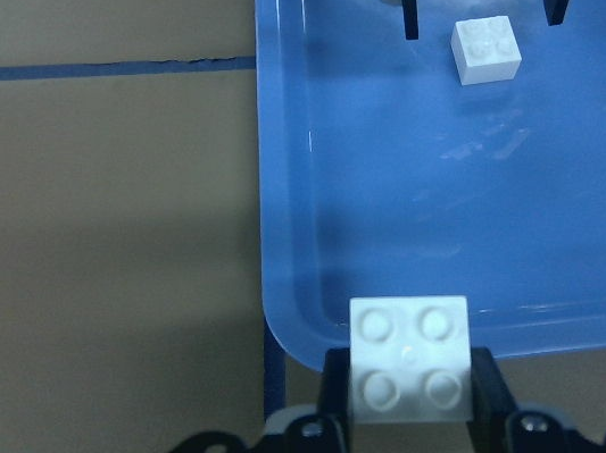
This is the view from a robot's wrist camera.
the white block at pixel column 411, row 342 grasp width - 3cm
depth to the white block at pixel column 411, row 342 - 13cm
